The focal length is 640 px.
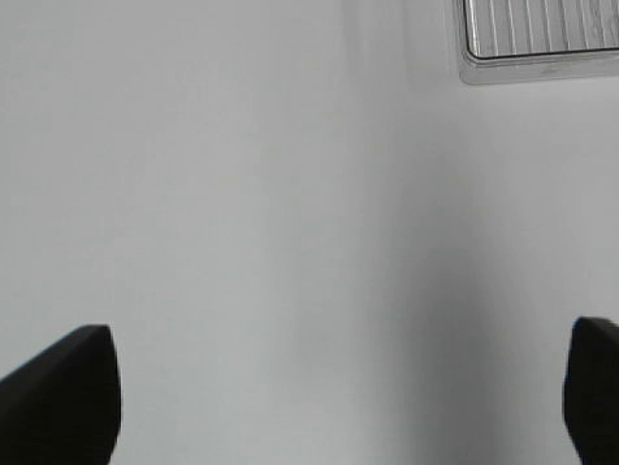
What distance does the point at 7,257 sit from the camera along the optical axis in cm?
39.1

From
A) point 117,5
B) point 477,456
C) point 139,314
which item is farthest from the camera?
point 117,5

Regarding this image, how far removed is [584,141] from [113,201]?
0.934 ft

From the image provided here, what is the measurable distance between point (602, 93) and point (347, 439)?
25.4cm

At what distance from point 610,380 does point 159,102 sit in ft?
1.125

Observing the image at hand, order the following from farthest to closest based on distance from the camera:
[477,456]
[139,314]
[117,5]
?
[117,5], [139,314], [477,456]

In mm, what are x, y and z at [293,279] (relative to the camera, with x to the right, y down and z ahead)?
(-9, 27, 378)

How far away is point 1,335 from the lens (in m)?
0.385

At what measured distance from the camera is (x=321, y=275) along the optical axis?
0.377m

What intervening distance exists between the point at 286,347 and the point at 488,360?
0.115 m

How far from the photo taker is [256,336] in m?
0.375

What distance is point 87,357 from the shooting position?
0.109 meters

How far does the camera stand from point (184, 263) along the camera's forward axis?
0.384 metres

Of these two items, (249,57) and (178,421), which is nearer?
(178,421)

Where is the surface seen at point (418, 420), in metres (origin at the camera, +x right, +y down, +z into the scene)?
(0.061, 0.104, 0.362)

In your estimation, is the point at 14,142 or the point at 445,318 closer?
the point at 445,318

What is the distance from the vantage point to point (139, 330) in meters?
0.380

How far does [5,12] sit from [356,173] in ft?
0.803

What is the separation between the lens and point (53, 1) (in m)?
0.411

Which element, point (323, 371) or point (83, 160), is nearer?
point (323, 371)

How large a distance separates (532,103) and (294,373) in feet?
0.702

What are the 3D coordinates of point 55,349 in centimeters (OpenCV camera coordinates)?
(-4.1, 1.9, 10.8)

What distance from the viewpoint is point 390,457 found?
0.361 metres
